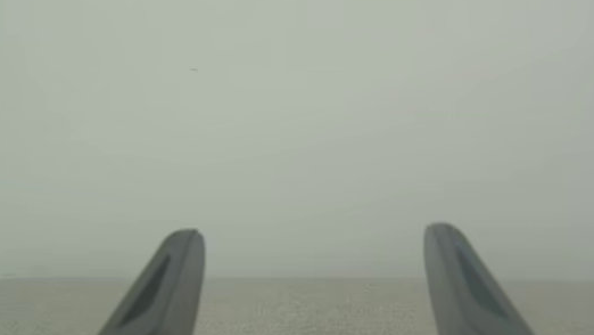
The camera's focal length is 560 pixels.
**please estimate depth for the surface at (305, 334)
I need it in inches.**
16.4 in

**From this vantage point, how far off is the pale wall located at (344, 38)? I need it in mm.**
609 mm

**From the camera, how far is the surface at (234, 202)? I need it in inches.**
26.4 in

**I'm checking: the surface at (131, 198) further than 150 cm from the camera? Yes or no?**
no

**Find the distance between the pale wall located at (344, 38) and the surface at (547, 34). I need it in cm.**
22.4 cm

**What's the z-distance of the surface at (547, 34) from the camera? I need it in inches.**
23.7 in

